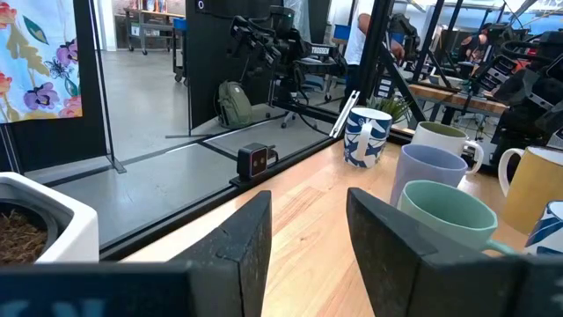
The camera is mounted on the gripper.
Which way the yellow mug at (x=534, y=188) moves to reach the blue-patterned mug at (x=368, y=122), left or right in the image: left.
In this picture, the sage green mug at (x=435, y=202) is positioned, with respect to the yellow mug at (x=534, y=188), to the left.
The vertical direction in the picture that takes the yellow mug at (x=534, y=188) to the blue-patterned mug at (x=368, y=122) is up.
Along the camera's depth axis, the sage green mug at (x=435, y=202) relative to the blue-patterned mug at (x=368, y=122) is closer.
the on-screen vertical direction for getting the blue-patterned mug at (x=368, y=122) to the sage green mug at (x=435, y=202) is down
